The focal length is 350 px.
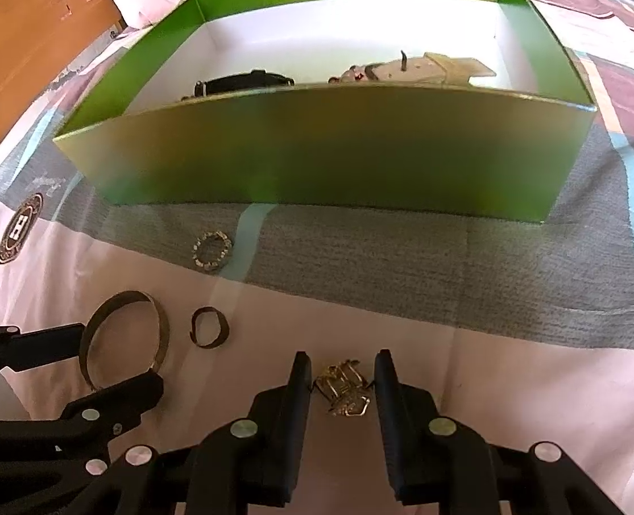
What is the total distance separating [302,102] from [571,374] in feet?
0.483

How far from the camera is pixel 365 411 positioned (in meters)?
0.121

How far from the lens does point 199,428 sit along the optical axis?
0.131m

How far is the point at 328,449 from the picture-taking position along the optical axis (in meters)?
0.117

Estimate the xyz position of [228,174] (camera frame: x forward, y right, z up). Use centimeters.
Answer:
(16.4, -4.3, 4.0)

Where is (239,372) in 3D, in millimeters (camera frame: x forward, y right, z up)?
(140, -33, -48)

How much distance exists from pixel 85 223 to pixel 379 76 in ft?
0.719

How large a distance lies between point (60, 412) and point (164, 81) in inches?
9.86

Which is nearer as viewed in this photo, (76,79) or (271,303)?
(271,303)

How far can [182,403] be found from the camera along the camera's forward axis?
13.8 cm

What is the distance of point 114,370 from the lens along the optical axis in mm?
154

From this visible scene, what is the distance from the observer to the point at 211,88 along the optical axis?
21.8 centimetres

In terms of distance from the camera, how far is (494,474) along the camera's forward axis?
0.056m

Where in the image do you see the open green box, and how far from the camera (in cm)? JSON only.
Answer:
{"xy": [325, 153], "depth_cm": 13.8}

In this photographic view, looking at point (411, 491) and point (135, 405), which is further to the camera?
point (135, 405)

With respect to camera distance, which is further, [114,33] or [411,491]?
[114,33]

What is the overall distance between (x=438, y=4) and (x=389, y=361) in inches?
10.66

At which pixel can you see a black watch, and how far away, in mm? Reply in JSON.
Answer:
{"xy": [240, 82], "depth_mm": 227}

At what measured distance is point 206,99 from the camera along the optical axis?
0.123 metres
